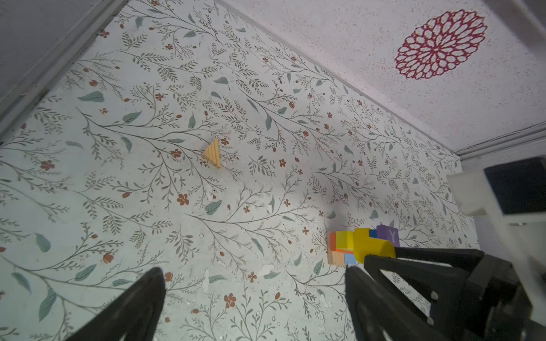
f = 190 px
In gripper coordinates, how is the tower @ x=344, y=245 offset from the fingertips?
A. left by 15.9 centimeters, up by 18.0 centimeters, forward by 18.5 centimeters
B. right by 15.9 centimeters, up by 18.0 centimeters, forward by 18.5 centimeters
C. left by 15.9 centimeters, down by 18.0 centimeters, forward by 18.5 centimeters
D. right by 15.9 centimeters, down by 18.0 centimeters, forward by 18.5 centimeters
D
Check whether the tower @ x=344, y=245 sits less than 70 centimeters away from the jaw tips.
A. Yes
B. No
A
